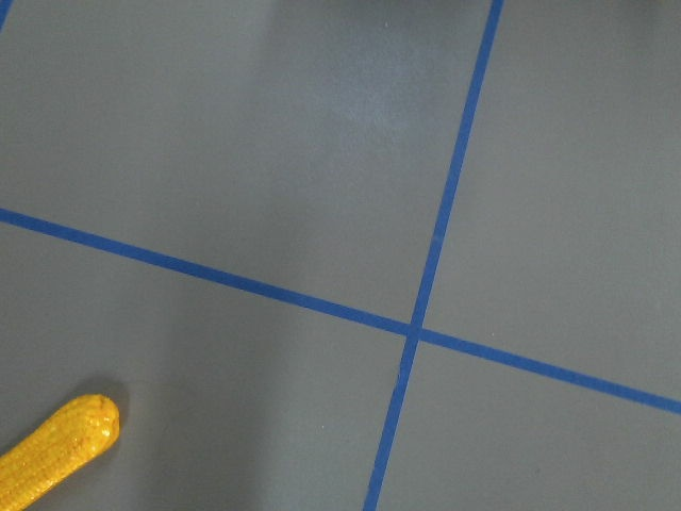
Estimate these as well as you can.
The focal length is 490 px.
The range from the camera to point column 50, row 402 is 14.9 in.
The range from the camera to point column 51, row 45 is 16.7 in.
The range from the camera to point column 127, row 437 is 15.0 in.
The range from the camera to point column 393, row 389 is 15.8 in.
